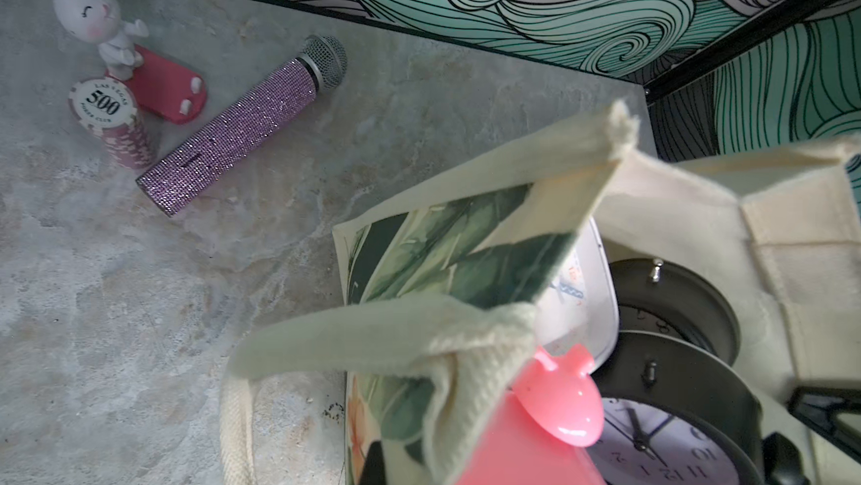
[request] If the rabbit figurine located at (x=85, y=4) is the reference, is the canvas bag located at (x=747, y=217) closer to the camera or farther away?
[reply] closer
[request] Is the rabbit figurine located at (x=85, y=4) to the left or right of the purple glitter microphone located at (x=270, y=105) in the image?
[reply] left
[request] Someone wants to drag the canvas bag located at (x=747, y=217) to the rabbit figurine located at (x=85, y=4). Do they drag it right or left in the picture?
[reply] left
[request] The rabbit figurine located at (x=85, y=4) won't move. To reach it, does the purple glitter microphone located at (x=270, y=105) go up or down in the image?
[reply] up
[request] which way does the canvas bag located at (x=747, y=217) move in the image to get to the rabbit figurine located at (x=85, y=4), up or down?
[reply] up
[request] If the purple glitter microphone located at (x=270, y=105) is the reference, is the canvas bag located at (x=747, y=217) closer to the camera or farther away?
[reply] closer
